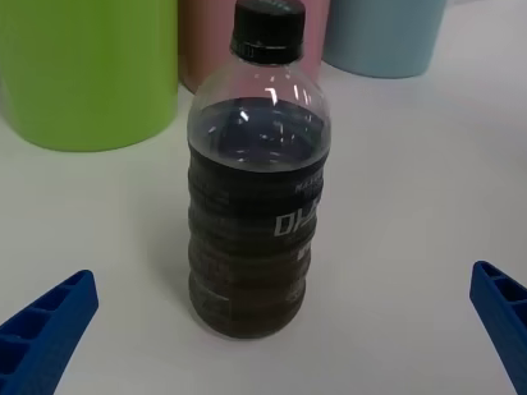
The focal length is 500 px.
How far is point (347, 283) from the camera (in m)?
0.315
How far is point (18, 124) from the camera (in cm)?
41.4
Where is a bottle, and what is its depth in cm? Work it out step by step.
Pixel: (259, 143)
Endpoints: (189, 165), (322, 165)
Span in pixels = 322 - 189 = 133 px
True span: about 6.2 cm
Depth = focal length * true span / span in pixels = 500 * 6.2 / 133 = 23.3 cm
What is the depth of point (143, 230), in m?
0.342
